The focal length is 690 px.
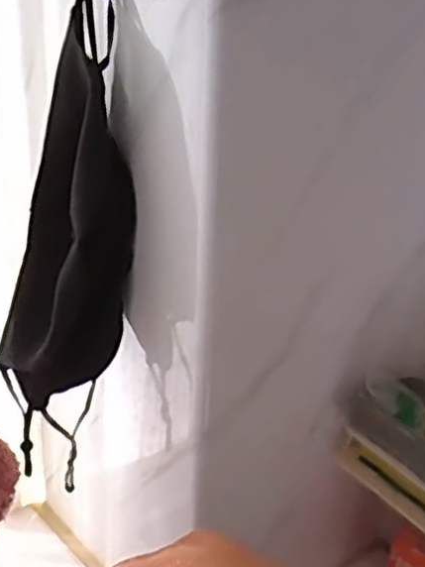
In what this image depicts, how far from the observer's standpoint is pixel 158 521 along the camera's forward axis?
524 millimetres

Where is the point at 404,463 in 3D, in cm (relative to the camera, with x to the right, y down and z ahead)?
(13.8, 12.9, 48.1)

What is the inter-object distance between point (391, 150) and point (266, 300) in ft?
0.544

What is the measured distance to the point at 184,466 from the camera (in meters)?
0.480

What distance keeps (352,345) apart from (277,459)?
0.346 feet

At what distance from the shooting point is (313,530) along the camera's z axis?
575 mm

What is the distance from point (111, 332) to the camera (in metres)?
0.489

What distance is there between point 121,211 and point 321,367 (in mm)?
188

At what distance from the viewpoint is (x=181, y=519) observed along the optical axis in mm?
489

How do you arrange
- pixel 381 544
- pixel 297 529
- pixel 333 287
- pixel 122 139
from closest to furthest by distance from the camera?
1. pixel 122 139
2. pixel 333 287
3. pixel 297 529
4. pixel 381 544

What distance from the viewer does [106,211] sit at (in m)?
0.455

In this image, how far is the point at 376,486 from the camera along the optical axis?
532 millimetres

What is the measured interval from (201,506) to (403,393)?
0.605 feet

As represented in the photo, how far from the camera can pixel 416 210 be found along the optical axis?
0.547 metres

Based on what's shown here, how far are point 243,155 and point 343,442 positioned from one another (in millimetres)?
263

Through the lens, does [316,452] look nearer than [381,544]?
Yes

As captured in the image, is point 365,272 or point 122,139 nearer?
point 122,139

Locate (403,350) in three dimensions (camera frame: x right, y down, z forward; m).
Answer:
(0.156, 0.054, 0.555)

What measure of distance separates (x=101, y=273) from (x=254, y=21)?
0.182 meters

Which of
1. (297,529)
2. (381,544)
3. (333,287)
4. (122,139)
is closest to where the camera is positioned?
(122,139)

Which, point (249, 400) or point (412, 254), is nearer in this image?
point (249, 400)

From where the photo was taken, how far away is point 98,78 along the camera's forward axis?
43.1 cm

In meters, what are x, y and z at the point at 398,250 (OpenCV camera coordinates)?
(0.149, -0.027, 0.550)
